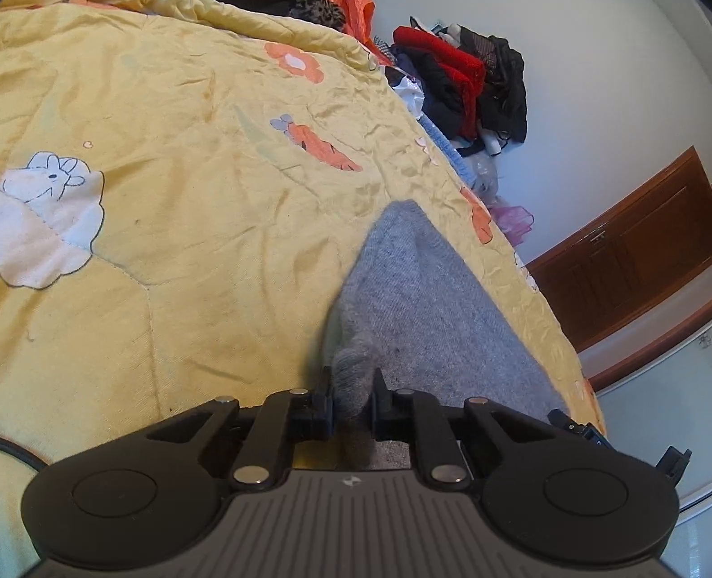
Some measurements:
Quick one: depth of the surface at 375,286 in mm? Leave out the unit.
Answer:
201
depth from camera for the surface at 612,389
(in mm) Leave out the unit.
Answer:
1187
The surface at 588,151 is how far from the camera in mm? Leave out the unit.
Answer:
1741
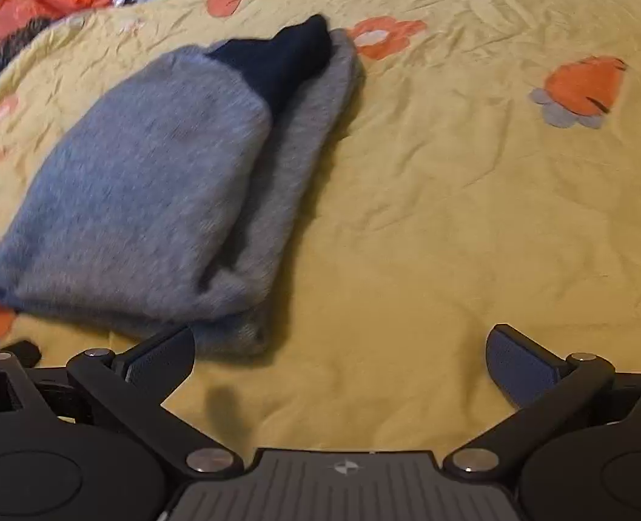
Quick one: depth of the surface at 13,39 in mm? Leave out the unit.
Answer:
699
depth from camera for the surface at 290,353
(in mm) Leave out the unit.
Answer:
165
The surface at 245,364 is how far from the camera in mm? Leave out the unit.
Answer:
167
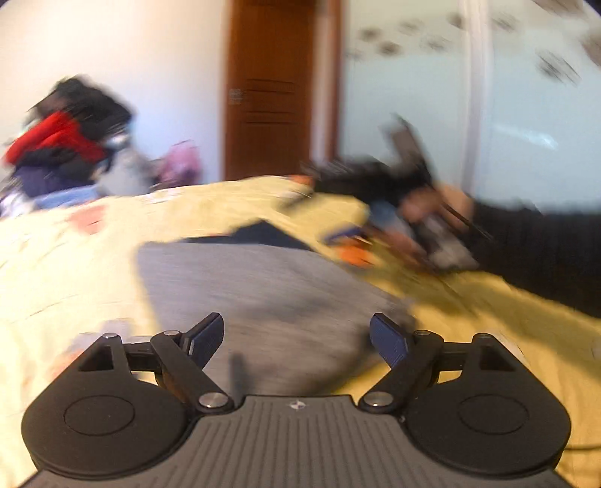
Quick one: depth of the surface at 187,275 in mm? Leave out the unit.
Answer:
303
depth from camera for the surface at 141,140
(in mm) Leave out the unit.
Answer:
1865
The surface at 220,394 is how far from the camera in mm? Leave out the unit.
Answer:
62
